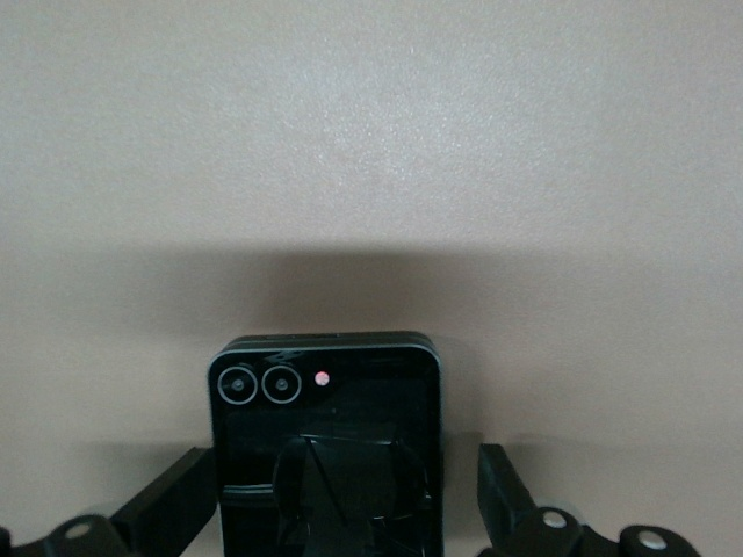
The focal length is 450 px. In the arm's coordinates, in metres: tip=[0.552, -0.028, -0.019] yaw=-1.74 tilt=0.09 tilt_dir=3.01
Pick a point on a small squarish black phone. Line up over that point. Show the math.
Small squarish black phone: at (325, 436)
Spot straight below the gripper: (346, 453)
Error right in the image ≈ -0.004 m
Error up in the image ≈ 0.022 m
Image right, in the arm's axes = (cos(yaw), sin(yaw)) = (cos(-1.74), sin(-1.74)) = (-0.168, -0.986)
Image up, in the arm's axes = (-sin(yaw), cos(yaw)) = (0.986, -0.168)
Move = error right × image right + error up × image up = -0.004 × (-0.168, -0.986) + 0.022 × (0.986, -0.168) = (0.022, 0.000) m
Target = tip + move = (0.552, -0.028) + (0.022, 0.000) = (0.574, -0.028) m
Distance to move = √(0.022² + 0.000²) = 0.022 m
Already lined up (within 0.02 m)? 0.022 ≥ 0.02, so no
